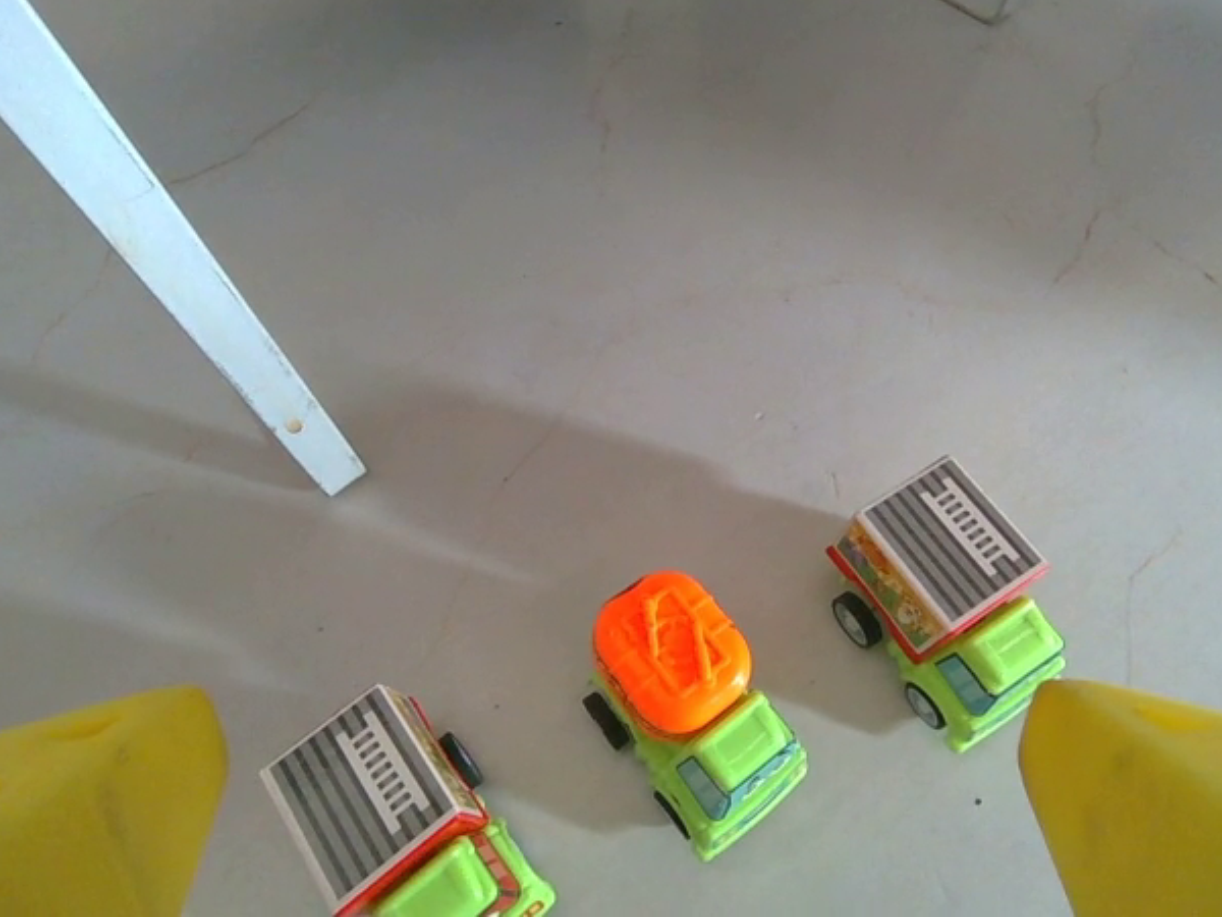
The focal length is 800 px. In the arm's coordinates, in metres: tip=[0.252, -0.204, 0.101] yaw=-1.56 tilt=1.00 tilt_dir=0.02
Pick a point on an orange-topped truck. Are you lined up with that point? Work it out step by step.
Orange-topped truck: at (691, 706)
Where the gripper would land, going straight down: (630, 812)
Gap right in the image ~ 0.012 m
Gap up in the image ~ 0.014 m
Image right, in the arm's axes = (cos(yaw), sin(yaw)) = (cos(-1.56), sin(-1.56)) = (0.011, -1.000)
Image up, in the arm's axes = (-sin(yaw), cos(yaw)) = (1.000, 0.011)
Move = gap right * image right + gap up * image up = 0.012 * (0.011, -1.000) + 0.014 * (1.000, 0.011) = (0.014, -0.012) m
Target = tip + move = (0.252, -0.204) + (0.014, -0.012) = (0.266, -0.216) m
Length of the move = sqrt(0.014**2 + (-0.012)**2) = 0.018 m
Lined up (within 0.02 m)? 0.018 < 0.02, so yes
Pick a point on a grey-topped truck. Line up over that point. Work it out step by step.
Grey-topped truck: at (948, 589)
Where the gripper would land, going straight down: (630, 812)
Gap right in the image ~ 0.062 m
Gap up in the image ~ 0.034 m
Image right, in the arm's axes = (cos(yaw), sin(yaw)) = (cos(-1.56), sin(-1.56)) = (0.011, -1.000)
Image up, in the arm's axes = (-sin(yaw), cos(yaw)) = (1.000, 0.011)
Move = gap right * image right + gap up * image up = 0.062 * (0.011, -1.000) + 0.034 * (1.000, 0.011) = (0.035, -0.062) m
Target = tip + move = (0.252, -0.204) + (0.035, -0.062) = (0.287, -0.266) m
Length of the move = sqrt(0.035**2 + (-0.062)**2) = 0.071 m
Lined up already (within 0.02 m)? 0.071 >= 0.02, so no
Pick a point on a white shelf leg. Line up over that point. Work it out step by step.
White shelf leg: at (157, 243)
Where the gripper would land, going straight down: (630, 812)
Gap right in the image ~ -0.074 m
Gap up in the image ~ 0.075 m
Image right, in the arm's axes = (cos(yaw), sin(yaw)) = (cos(-1.56), sin(-1.56)) = (0.011, -1.000)
Image up, in the arm's axes = (-sin(yaw), cos(yaw)) = (1.000, 0.011)
Move = gap right * image right + gap up * image up = -0.074 * (0.011, -1.000) + 0.075 * (1.000, 0.011) = (0.074, 0.075) m
Target = tip + move = (0.252, -0.204) + (0.074, 0.075) = (0.326, -0.129) m
Length of the move = sqrt(0.074**2 + 0.075**2) = 0.105 m
Lined up already (within 0.02 m)? 0.105 >= 0.02, so no
